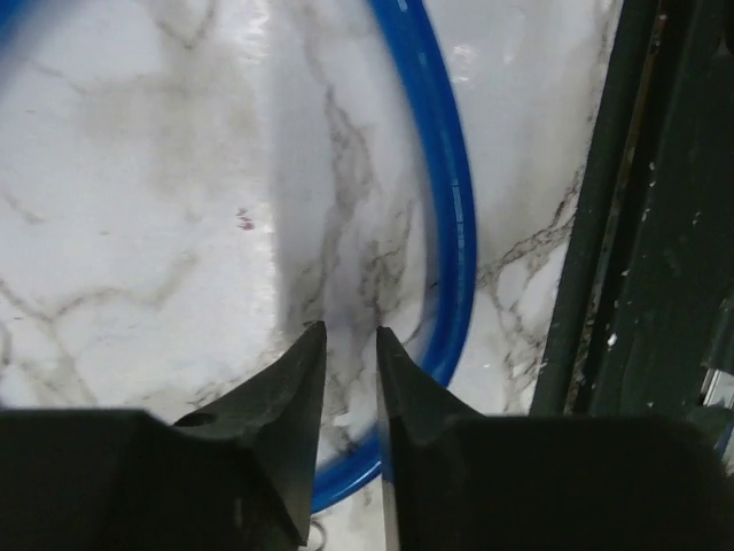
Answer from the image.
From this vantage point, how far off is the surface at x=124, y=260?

5.7 in from the camera.

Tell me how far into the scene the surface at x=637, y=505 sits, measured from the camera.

1.2 in from the camera.

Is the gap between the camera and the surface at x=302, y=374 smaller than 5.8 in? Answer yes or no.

yes

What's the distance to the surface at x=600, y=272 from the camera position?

Estimated at 6.3 in.

